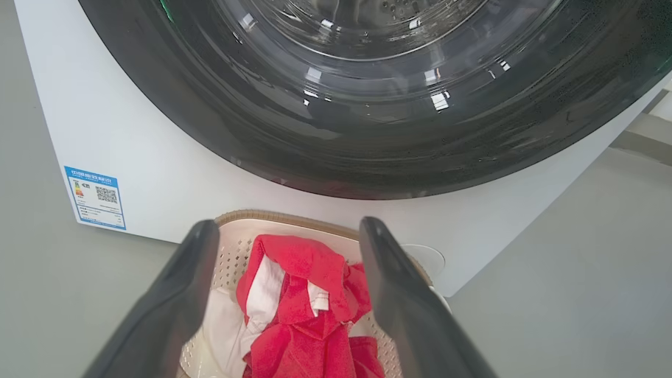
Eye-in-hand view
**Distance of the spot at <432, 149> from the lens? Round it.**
37cm

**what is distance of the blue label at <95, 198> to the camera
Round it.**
43cm

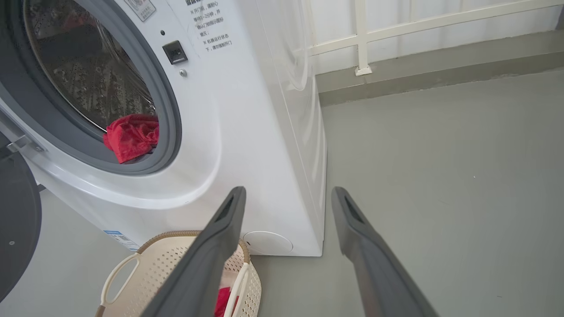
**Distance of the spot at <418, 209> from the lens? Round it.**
53cm

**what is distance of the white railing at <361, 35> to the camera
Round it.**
96cm

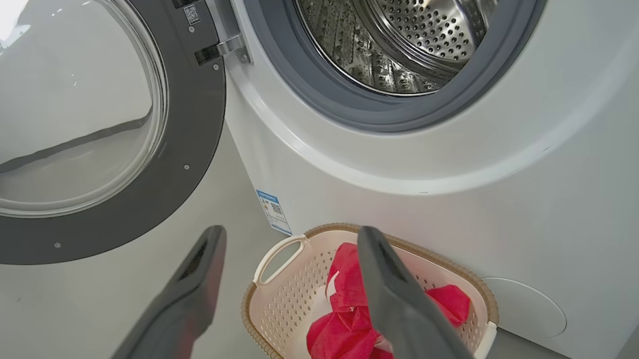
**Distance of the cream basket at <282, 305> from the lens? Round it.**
52cm

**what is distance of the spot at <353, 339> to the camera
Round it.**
39cm

